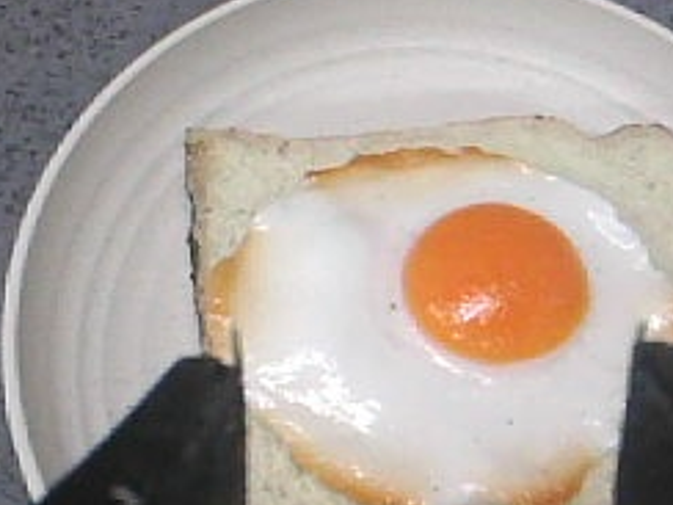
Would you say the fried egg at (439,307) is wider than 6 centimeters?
yes

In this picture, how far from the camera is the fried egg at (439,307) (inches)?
11.7

